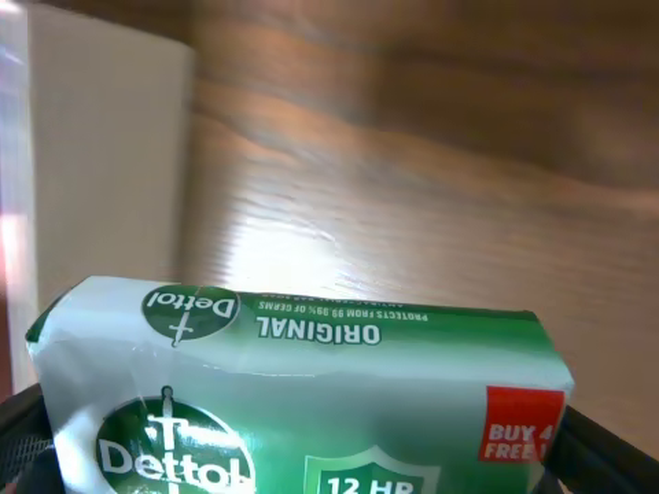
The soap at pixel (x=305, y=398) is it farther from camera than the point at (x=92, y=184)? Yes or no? no
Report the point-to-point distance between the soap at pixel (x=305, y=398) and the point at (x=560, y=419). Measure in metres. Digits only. 0.038
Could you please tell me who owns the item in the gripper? I'm sorry, but I can't tell who owns it from the photo.
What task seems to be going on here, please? A gripper seems to be picking up or moving a Dettol packet.
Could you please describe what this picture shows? A green and white Dettol Original packet is seen up close at the bottom of the view, with dark gripper parts beside it, a brown wood-grain surface behind it and a pale box-like object at the left.
